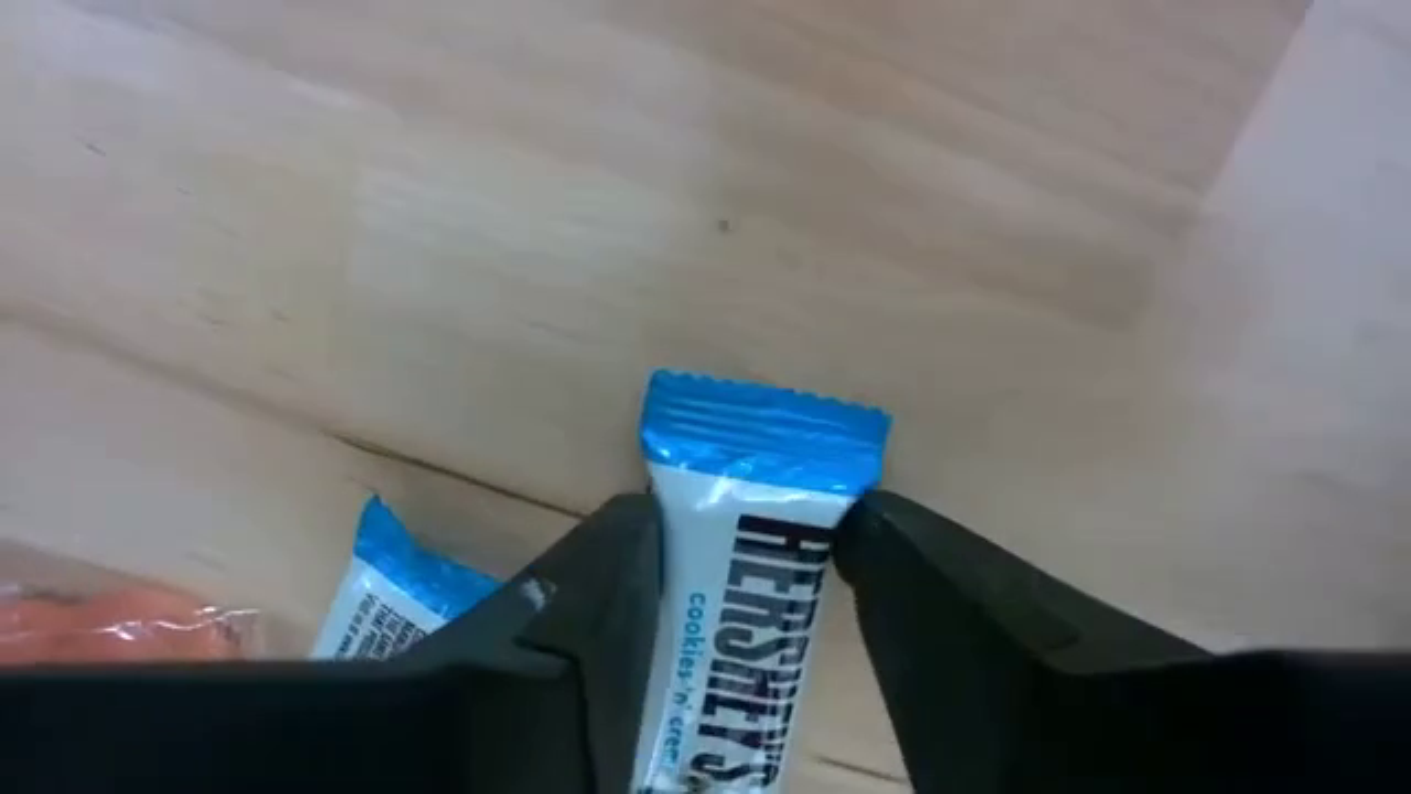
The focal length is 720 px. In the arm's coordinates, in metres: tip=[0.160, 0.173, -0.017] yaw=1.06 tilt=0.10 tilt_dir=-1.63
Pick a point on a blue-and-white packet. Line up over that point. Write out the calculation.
Blue-and-white packet: pixel (761, 554)
Spot straight below the gripper: (770, 510)
Gap right in the image ≈ -0.001 m
Gap up in the image ≈ 0.000 m
Image right, in the arm's axes = (cos(yaw), sin(yaw)) = (cos(1.06), sin(1.06)) = (0.489, 0.872)
Image up, in the arm's axes = (-sin(yaw), cos(yaw)) = (-0.872, 0.489)
Move = gap right × image right + gap up × image up = -0.001 × (0.489, 0.872) + 0.000 × (-0.872, 0.489) = (0.000, -0.001) m
New position = tip + move = (0.160, 0.173) + (0.000, -0.001) = (0.160, 0.172) m
Distance to move = √(0.000² + (-0.001)²) = 0.001 m
Lined up already (within 0.02 m)? 0.001 < 0.02, so yes
